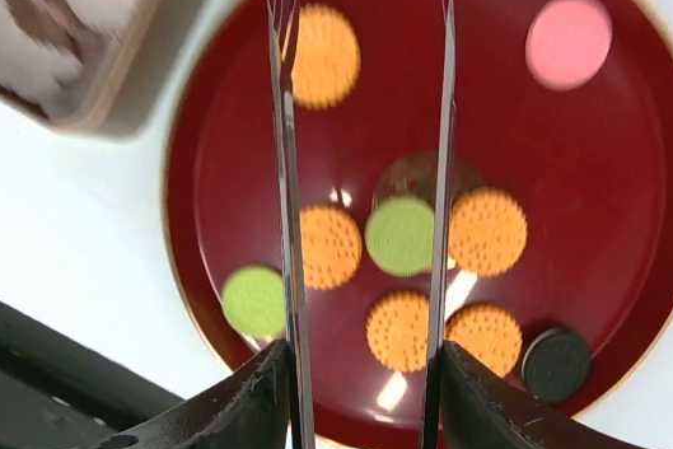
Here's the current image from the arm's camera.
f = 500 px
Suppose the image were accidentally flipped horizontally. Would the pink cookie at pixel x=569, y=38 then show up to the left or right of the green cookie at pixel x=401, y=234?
Left.
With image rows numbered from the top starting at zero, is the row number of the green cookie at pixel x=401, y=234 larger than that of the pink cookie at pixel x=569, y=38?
Yes.
